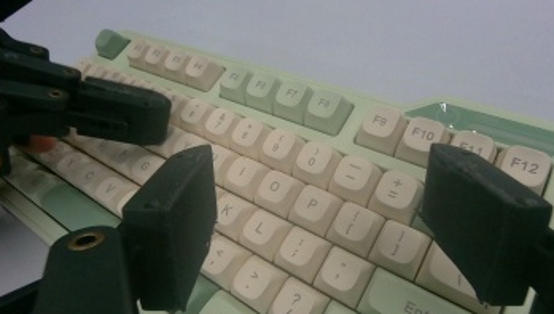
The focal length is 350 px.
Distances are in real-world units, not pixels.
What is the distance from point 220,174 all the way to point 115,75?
0.12 metres

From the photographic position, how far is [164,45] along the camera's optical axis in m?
0.23

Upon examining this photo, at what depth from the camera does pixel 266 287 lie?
0.420 feet

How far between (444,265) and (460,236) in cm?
4.0

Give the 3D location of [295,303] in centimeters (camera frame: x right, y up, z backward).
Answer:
(0.7, -5.3, -12.2)

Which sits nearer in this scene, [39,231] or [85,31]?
[39,231]

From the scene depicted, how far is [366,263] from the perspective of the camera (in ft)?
0.41

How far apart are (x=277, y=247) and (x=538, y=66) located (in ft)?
0.59

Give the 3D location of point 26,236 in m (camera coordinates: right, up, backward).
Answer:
(-0.152, -0.048, -0.215)

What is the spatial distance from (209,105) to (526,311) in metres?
0.16

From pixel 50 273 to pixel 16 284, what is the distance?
180 millimetres

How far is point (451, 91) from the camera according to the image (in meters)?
0.20

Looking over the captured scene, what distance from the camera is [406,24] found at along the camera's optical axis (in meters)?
0.24

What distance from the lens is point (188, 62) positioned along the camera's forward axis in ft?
0.69

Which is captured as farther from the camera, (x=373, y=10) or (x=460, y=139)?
(x=373, y=10)

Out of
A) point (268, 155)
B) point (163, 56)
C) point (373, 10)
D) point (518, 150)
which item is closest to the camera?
point (518, 150)

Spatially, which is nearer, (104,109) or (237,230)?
(237,230)

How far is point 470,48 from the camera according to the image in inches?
8.29

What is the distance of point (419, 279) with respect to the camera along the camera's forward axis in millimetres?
117

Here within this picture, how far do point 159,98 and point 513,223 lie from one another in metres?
0.16

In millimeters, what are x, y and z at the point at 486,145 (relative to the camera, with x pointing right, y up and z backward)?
(79, 4, -127)

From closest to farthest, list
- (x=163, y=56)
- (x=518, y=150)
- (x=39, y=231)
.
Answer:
(x=518, y=150) < (x=39, y=231) < (x=163, y=56)

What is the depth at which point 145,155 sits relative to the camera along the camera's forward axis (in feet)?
0.61
